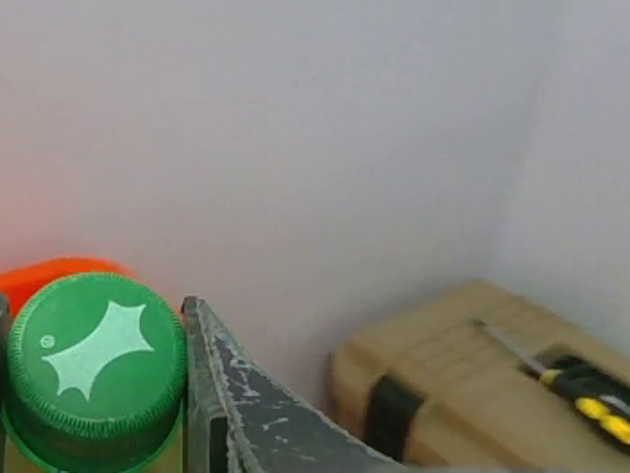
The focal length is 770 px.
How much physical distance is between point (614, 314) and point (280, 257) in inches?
14.67

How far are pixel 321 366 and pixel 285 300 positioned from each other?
0.388ft

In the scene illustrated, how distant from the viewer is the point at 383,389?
0.763 metres

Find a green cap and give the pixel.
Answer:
(92, 353)

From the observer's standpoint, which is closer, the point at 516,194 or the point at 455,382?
the point at 455,382

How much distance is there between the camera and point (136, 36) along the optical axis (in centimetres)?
52.7

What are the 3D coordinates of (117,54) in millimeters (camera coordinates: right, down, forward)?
(-137, -127, 522)

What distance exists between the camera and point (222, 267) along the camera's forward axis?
68.3cm

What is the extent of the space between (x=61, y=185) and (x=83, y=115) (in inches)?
2.13

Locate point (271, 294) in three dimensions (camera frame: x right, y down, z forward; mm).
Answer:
(-44, 55, 742)

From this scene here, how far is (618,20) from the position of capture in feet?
2.632

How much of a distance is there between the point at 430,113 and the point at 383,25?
0.402 ft

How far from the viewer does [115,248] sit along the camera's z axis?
595mm

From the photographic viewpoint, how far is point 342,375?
2.624 feet

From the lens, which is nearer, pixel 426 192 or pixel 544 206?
pixel 426 192

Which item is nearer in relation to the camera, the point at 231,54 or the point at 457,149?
the point at 231,54

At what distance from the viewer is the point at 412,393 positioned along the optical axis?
748 mm

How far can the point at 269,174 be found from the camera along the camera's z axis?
2.202 feet
